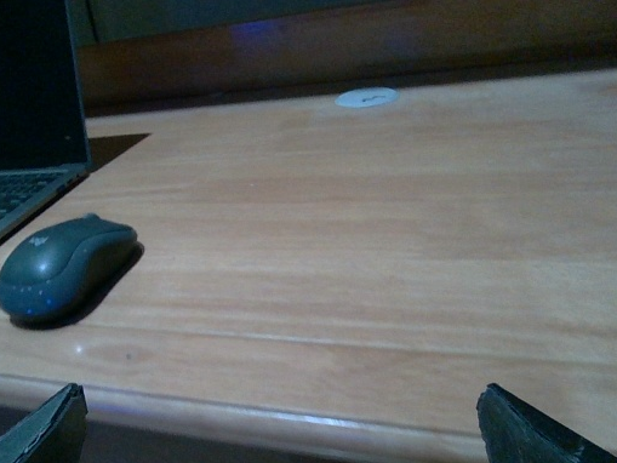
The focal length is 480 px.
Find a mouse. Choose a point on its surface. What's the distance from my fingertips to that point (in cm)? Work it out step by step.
Where the fingertips would meet: pixel (277, 404), depth ≈ 10.0 cm
Mouse: pixel (62, 264), depth ≈ 26.3 cm
Forward = object depth - fingertip depth = 26.3 - 10.0 = 16.3 cm
Right of the fingertips ≈ -10.4 cm
Down from the fingertips ≈ -3.9 cm
Straight-line distance = √(forward² + right² + down²) = √(16.3² + (-10.4)² + (-3.9)²) = 19.7 cm
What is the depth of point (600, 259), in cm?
25.2
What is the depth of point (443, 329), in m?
0.226
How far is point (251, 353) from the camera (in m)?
0.233
